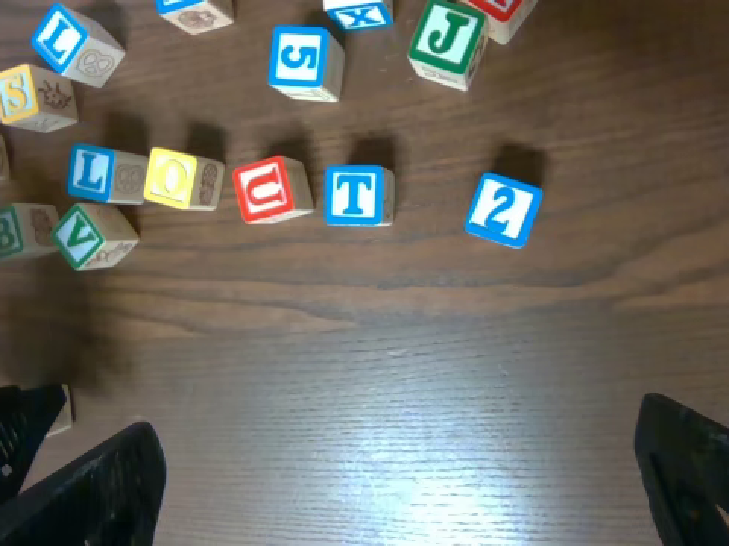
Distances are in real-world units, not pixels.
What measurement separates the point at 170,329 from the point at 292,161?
0.456 ft

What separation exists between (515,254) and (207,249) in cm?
18.5

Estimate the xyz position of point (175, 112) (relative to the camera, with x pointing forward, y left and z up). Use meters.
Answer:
(0.306, 0.116, 0.099)

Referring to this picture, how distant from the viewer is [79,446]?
350mm

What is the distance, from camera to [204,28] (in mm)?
292

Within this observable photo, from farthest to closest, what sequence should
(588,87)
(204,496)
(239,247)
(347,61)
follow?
(204,496) → (239,247) → (347,61) → (588,87)

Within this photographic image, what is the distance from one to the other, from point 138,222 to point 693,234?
32.0 centimetres

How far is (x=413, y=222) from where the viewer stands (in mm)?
275

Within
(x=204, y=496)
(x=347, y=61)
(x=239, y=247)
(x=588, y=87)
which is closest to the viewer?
(x=588, y=87)

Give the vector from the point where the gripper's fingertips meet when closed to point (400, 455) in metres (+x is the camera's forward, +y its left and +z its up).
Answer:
(0.194, -0.018, -0.073)

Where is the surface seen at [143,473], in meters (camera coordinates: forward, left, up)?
(0.091, 0.040, -0.037)

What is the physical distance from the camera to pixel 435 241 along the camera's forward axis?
0.273m

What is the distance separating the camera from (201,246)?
1.017 feet

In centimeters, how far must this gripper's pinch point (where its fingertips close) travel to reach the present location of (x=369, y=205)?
16.8

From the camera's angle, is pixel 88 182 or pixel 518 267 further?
pixel 88 182

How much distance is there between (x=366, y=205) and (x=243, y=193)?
6.8 cm

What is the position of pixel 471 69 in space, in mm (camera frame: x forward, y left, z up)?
(240, -53, 101)

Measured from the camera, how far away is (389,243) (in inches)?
10.99

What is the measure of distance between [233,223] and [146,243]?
0.207 ft

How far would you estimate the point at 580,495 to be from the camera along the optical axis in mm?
264

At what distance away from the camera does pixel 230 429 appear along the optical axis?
1.040 feet

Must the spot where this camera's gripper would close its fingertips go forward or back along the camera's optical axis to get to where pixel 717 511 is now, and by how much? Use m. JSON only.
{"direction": "back", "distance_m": 0.017}

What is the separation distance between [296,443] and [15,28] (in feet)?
1.079

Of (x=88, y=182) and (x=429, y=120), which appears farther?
(x=88, y=182)

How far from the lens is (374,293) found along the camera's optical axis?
28.4 cm

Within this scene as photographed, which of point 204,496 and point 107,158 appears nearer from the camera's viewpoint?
point 107,158

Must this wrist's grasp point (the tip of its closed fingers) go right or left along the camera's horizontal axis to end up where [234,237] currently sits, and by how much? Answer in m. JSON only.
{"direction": "left", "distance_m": 0.082}
